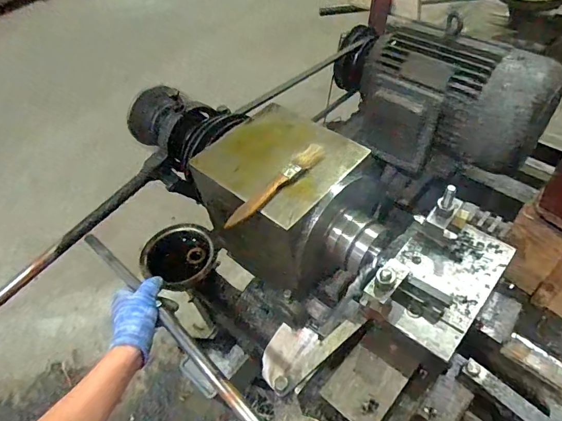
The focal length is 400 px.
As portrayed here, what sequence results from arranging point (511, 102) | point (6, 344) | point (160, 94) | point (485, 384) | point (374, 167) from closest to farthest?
point (485, 384) → point (511, 102) → point (160, 94) → point (374, 167) → point (6, 344)

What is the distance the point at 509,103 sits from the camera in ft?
1.877

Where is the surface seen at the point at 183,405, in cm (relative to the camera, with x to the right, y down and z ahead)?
(-30.5, 61.9, 127.8)

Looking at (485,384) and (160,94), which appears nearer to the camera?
(485,384)

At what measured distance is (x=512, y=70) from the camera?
57.1 centimetres

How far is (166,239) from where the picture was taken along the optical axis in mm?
744

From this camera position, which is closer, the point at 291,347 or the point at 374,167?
the point at 291,347

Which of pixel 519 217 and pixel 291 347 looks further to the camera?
pixel 291 347

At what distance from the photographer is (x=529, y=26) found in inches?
46.40

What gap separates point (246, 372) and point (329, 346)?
387 mm

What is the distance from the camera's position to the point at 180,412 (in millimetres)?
1278

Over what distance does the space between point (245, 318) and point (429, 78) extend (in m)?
0.509

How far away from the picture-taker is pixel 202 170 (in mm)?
504

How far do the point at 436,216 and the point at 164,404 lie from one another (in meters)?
1.170

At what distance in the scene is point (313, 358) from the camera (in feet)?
1.499

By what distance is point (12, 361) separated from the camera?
1446 mm

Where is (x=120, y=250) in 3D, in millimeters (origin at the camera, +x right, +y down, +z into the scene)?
(-264, 67, 671)

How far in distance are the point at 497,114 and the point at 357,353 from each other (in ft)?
1.359

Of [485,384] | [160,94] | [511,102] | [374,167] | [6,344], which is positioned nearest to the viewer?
[485,384]

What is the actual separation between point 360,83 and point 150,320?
56.2 cm

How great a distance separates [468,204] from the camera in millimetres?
546

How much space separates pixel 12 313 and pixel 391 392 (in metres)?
1.379

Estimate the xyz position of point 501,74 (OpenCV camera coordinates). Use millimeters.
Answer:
(329, -203, 572)
